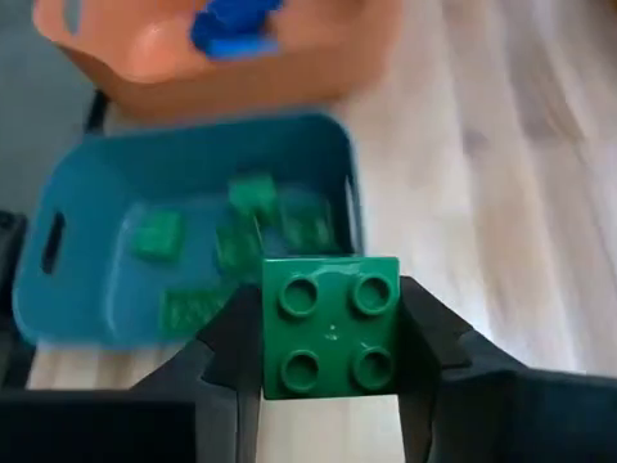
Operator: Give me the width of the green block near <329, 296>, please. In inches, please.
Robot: 1.1
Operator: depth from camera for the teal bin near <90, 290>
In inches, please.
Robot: 11.7
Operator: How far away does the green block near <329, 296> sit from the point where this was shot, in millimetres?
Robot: 88
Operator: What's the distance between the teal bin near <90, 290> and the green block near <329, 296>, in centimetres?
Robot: 25.2
